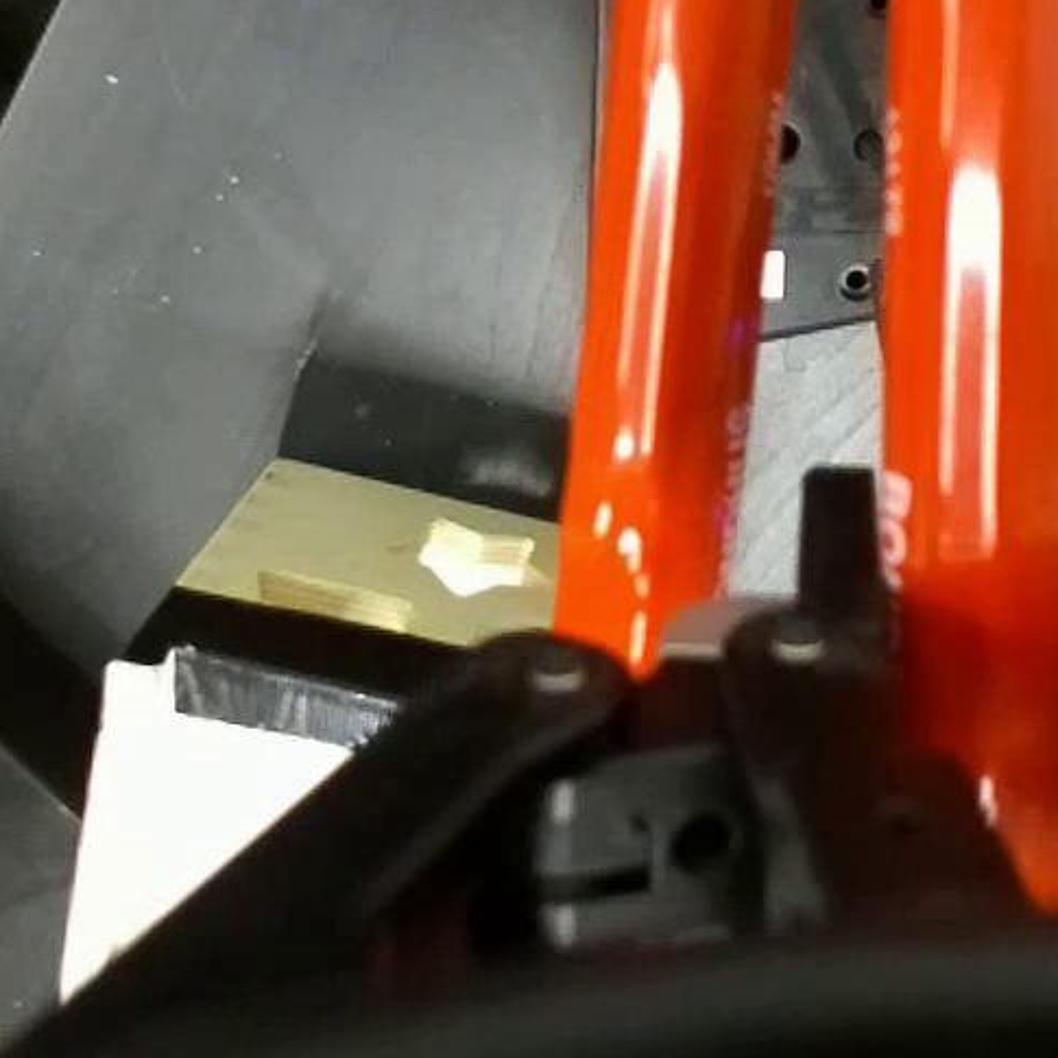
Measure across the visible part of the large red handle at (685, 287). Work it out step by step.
Real size ≈ 1.9 cm
Opposite edges: (587, 277), (759, 296)
Size in the image = √((759 - 587)² + (296 - 277)²) = 173 px
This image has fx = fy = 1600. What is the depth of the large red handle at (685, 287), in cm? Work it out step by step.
Distance = focal length · real size / size in the image = 1600 · 1.9 / 173 = 17.6 cm
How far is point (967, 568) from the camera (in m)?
0.145
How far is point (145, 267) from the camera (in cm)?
49.3
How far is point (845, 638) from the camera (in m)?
0.129
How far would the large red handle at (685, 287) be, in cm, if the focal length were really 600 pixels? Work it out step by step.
Distance = focal length · real size / size in the image = 600 · 1.9 / 173 = 6.6 cm
